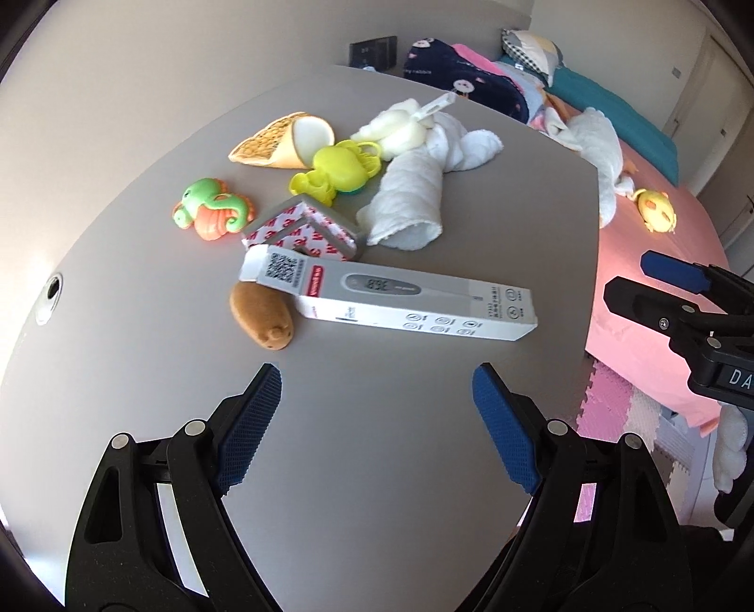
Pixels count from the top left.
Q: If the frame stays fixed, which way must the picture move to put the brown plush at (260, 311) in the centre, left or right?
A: right
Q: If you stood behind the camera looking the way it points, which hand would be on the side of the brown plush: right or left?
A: left
